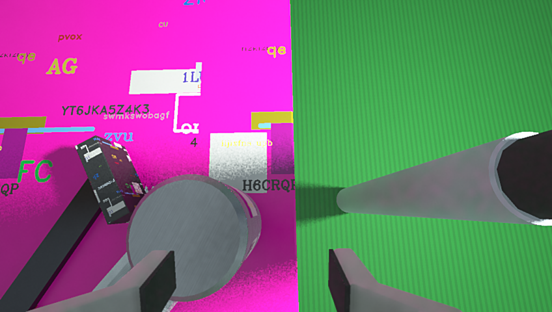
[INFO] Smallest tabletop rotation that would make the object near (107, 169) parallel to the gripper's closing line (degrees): 61
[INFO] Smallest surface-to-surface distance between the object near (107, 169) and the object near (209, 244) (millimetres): 37
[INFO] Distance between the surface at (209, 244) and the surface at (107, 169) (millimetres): 140
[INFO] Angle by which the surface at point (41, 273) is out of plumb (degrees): 90
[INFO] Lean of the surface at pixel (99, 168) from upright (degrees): 90
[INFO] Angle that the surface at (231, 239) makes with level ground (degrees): 0
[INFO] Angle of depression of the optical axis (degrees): 78
